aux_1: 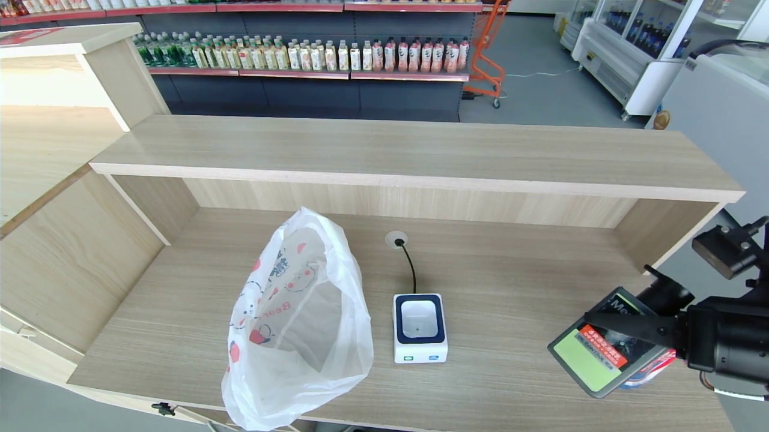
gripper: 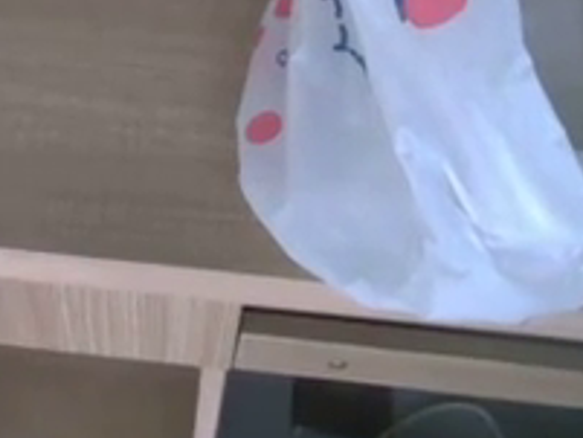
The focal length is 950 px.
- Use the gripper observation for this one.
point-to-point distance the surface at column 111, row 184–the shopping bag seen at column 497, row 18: 19 cm
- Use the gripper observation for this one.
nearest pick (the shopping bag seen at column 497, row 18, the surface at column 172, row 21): the shopping bag seen at column 497, row 18
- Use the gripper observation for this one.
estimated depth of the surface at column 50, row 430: 97 cm
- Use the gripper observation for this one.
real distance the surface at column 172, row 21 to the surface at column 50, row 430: 60 cm
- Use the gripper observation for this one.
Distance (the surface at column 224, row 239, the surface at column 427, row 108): 12 cm
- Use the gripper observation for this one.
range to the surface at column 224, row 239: 43 cm
